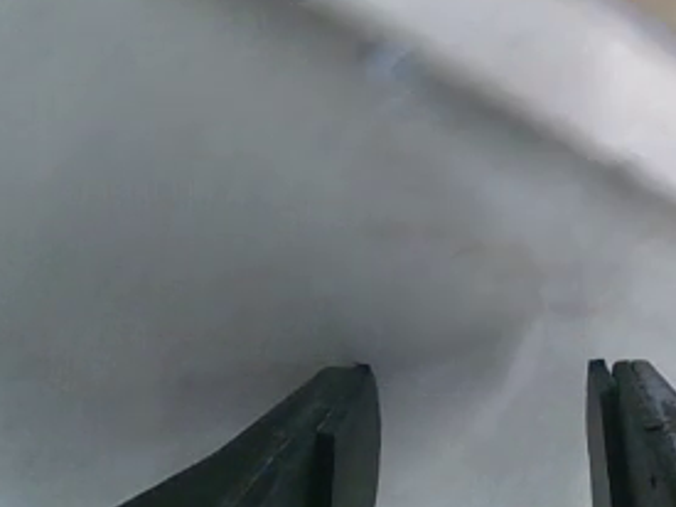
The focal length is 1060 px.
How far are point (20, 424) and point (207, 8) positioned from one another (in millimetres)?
57

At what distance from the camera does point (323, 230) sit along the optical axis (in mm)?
143

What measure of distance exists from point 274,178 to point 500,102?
0.104 ft

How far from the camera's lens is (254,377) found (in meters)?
0.15

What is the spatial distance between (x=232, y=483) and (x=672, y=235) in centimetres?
8.8

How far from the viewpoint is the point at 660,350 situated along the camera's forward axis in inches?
6.76

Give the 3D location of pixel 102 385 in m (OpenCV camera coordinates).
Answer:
(-0.029, 0.017, 0.143)

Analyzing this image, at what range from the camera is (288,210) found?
140 mm

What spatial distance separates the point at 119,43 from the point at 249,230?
0.03m

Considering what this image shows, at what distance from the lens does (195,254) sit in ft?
0.46

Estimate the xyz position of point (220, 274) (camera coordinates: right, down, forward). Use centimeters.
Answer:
(-1.4, 0.3, 14.1)

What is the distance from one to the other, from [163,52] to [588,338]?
0.08 metres

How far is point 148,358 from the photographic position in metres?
0.14

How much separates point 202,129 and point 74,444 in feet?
0.15

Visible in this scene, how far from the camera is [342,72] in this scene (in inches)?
5.25

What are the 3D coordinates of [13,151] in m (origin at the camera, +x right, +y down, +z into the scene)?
(-0.035, -0.012, 0.127)

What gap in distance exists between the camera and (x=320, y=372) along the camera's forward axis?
0.14 m

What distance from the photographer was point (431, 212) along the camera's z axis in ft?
0.48
